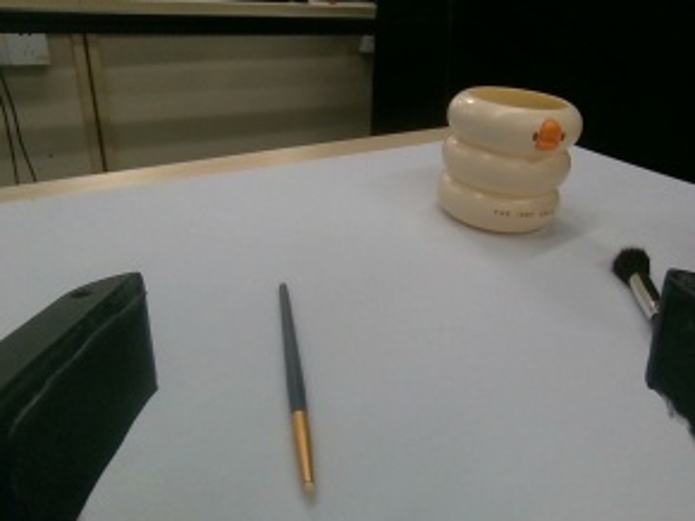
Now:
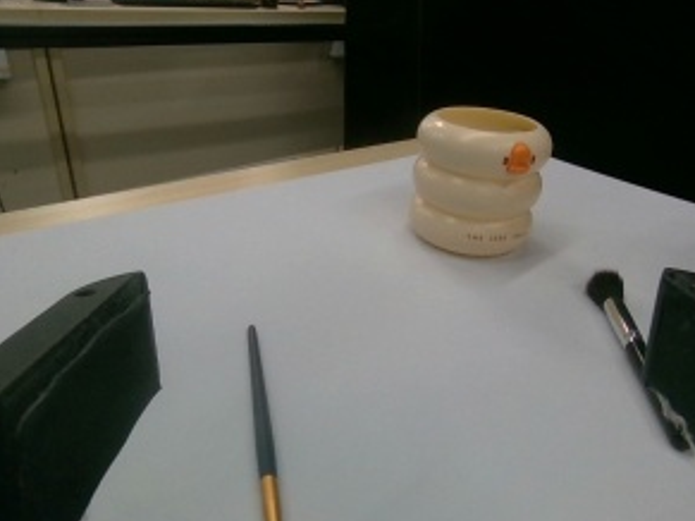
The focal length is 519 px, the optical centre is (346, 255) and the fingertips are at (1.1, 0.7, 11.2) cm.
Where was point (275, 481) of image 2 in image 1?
[306, 416]
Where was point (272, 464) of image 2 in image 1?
[303, 402]
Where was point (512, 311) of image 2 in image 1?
[539, 287]
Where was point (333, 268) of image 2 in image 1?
[361, 239]
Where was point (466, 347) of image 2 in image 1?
[492, 315]
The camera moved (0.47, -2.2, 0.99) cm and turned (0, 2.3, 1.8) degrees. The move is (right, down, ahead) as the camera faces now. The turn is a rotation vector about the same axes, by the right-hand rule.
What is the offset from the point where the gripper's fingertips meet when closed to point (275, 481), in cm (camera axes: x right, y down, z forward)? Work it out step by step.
Same point in image 1: (306, 416)
Lens distortion: small
Without the rotation = (306, 416) rotated by (0, -2.3, -1.8) degrees = (290, 418)
Shift in y = 418 - 481 = -63 px
Pixels from centre = 418 - 255 = 163 px
Depth = (focal length × move down - pixels from centre × move ahead) / shift = (519 × (-2.2) - 163 × 0.99) / (-63) = (-1141.8 - 161.37) / (-63) = -1303.17 / (-63) = 20.7 cm
Right of the camera = (x - centre x) × depth / focal length = (275 - 346) × 20.7 / 519 = -2.8 cm
Down from the camera = (y - centre y) × depth / focal length = (481 - 255) × 20.7 / 519 = 9.0 cm
From the fingertips = (right, down, depth) - fingertips = (-2.8, 9.0, 20.7) - (1.1, 0.7, 11.2) = (-3.9, 8.3, 9.5) cm
Would closing now pinch that exact spot? no
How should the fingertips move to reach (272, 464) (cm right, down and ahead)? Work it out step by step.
Same point in image 1: (303, 402)
Lens distortion: small
Without the rotation = (303, 402) rotated by (0, -2.3, -1.8) degrees = (287, 404)
Shift in y = 404 - 464 = -60 px
Pixels from centre = 404 - 255 = 149 px
Depth = (focal length × move down - pixels from centre × move ahead) / shift = (519 × (-2.2) - 149 × 0.99) / (-60) = (-1141.8 - 147.51) / (-60) = -1289.31 / (-60) = 21.5 cm
Right of the camera = (x - centre x) × depth / focal length = (272 - 346) × 21.5 / 519 = -3.1 cm
Down from the camera = (y - centre y) × depth / focal length = (464 - 255) × 21.5 / 519 = 8.7 cm
From the fingertips = (right, down, depth) - fingertips = (-3.1, 8.7, 21.5) - (1.1, 0.7, 11.2) = (-4.2, 8.0, 10.3) cm
Would closing now pinch that exact spot? no
